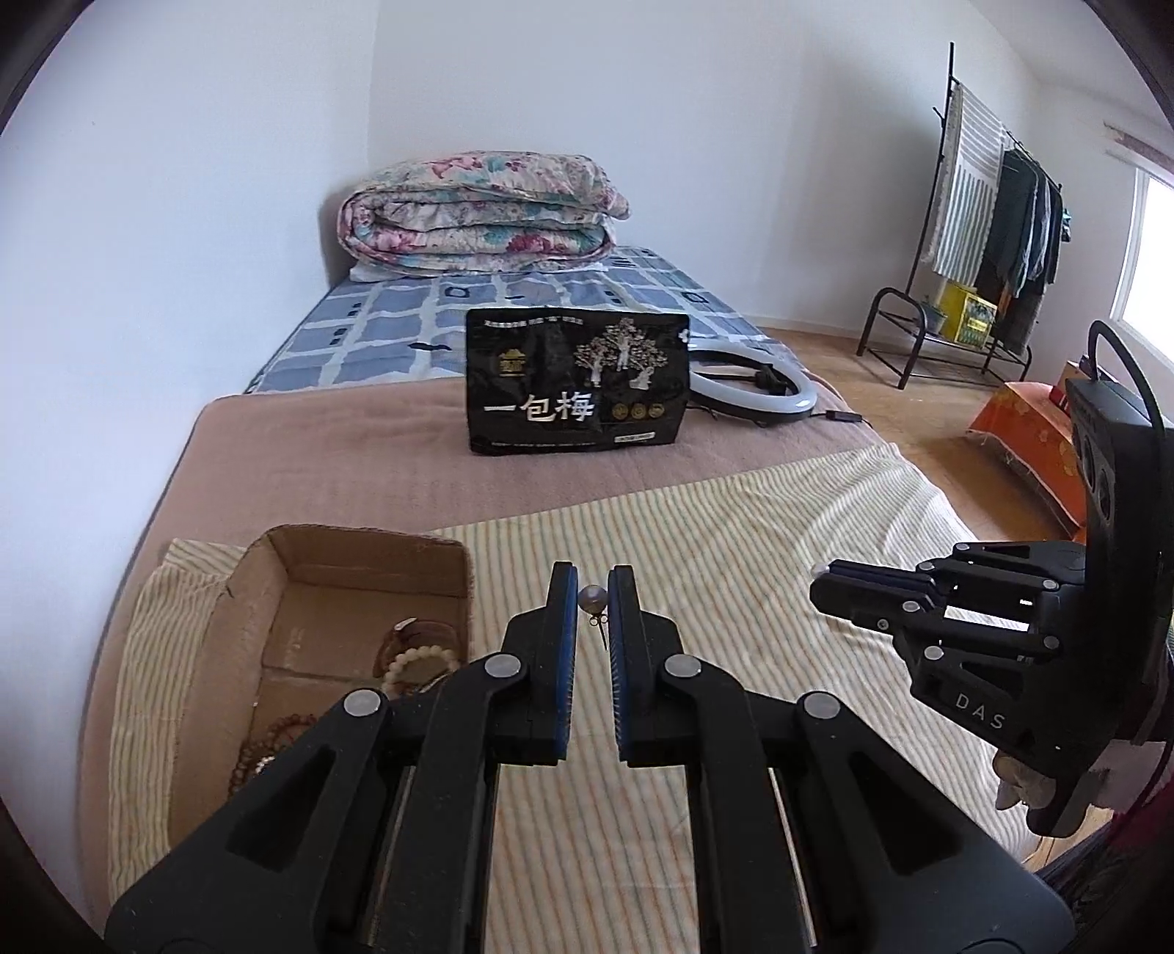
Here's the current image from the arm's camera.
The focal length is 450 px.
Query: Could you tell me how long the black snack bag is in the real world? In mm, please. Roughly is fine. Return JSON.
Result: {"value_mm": 231}
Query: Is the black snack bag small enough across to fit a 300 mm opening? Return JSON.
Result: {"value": true}
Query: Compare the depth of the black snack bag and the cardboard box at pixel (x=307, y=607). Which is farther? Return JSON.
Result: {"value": "black snack bag"}
